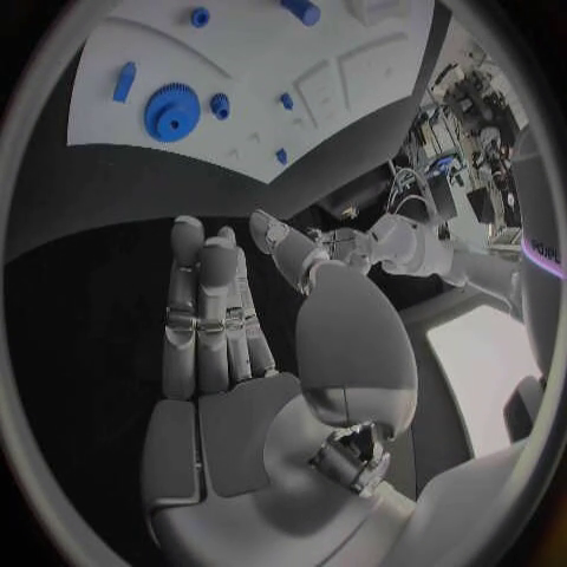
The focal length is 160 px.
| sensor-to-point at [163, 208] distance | 0.263 meters |
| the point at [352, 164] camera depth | 0.480 meters |
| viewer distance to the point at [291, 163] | 0.342 meters |
